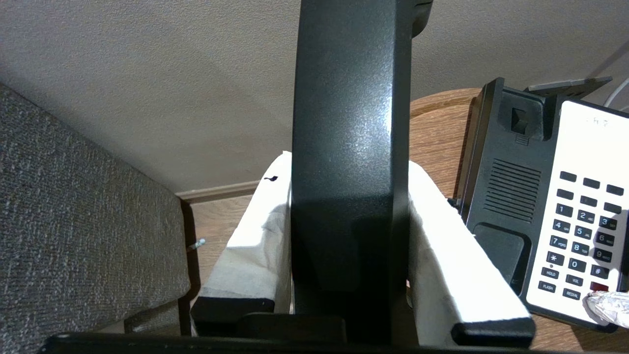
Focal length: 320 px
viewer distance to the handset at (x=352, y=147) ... 9 centimetres
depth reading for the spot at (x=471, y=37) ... 42 centimetres
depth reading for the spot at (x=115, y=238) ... 48 centimetres
